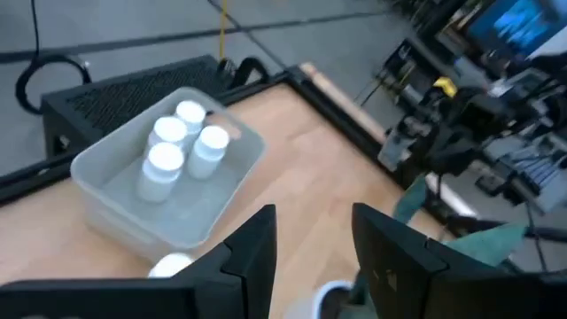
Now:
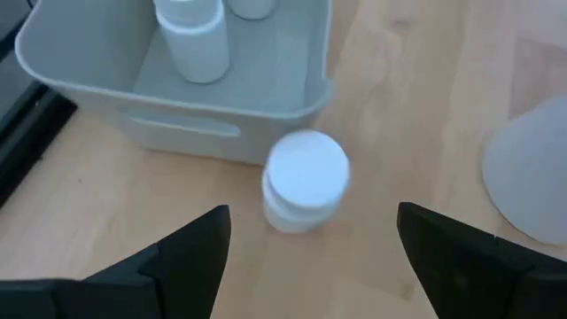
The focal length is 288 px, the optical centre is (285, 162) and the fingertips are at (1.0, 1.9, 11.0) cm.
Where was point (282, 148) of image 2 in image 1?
[166, 259]
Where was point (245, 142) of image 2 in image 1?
[151, 248]
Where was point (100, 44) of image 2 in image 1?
[104, 163]
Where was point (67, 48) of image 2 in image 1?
[92, 163]
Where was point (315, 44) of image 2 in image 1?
[220, 209]
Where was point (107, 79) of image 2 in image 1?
[94, 180]
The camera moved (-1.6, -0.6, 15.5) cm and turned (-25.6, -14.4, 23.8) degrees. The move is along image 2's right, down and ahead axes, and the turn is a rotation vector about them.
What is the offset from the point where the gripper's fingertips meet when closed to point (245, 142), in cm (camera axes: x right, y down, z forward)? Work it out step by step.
Same point in image 1: (151, 248)
Lens distortion: small
Without the rotation = (151, 248) rotated by (25.6, 14.4, -23.8) degrees = (250, 145)
Disparity in x = 250 − 245 = 5 px, too small to triangulate
Depth ≈ 15.2 cm
Right of the camera = (x − centre x) × depth / focal length = (245 − 285) × 15.2 / 288 = -2.1 cm
Down from the camera = (y − centre y) × depth / focal length = (142 − 162) × 15.2 / 288 = -1.1 cm
Offset = (right, down, depth) − fingertips = (-2.1, -1.1, 15.2) − (1.0, 1.9, 11.0) = (-3.1, -3.0, 4.2) cm
Between the fingers? no
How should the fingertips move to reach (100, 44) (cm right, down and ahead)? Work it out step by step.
Same point in image 1: (104, 163)
Lens distortion: small
Without the rotation = (104, 163) rotated by (25.6, 14.4, -23.8) degrees = (175, 94)
Disparity in x = 175 − 100 = 75 px
Pixels from centre = 175 − 285 = -110 px
Depth = (focal length × move right − pixels from centre × move ahead) / disparity = (288 × (-1.6) − (-110) × 15.5) / 75 = (-460.8 − (-1705)) / 75 = 1244.2 / 75 = 16.6 cm
Right of the camera ≈ -10.9 cm
Down from the camera ≈ -6.8 cm
Offset = (right, down, depth) − fingertips = (-10.9, -6.8, 16.6) − (1.0, 1.9, 11.0) = (-11.9, -8.7, 5.6) cm
Between the fingers? no
